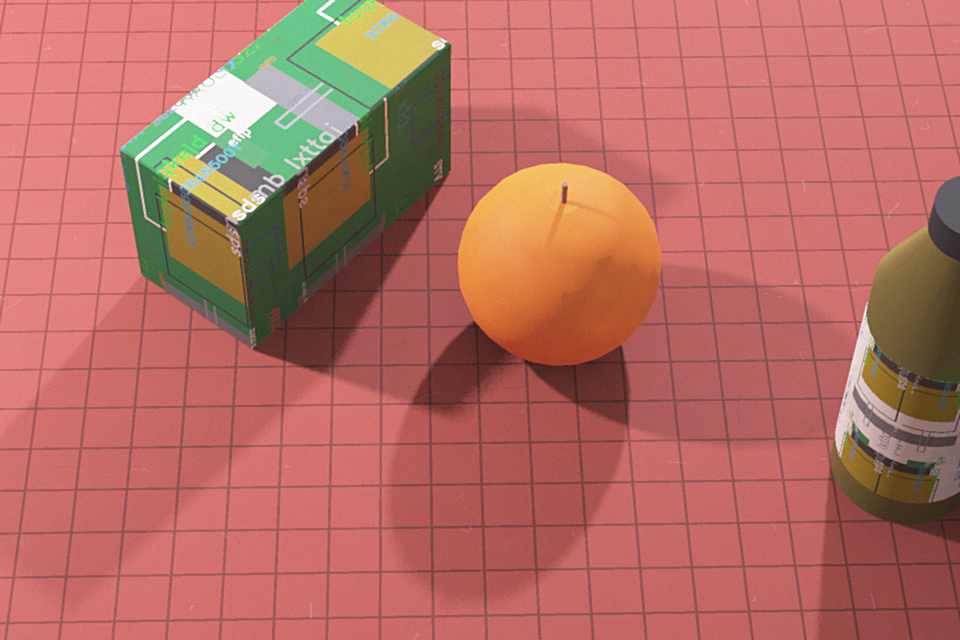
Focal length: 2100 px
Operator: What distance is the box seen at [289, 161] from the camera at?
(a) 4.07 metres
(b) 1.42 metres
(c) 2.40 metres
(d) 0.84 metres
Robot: (d) 0.84 metres
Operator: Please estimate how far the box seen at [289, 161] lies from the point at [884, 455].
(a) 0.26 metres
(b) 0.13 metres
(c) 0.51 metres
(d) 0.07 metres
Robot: (a) 0.26 metres
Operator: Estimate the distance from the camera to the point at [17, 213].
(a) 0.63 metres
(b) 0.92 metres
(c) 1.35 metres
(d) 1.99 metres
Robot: (b) 0.92 metres
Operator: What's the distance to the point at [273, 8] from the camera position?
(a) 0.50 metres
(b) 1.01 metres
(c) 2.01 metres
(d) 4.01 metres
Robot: (b) 1.01 metres
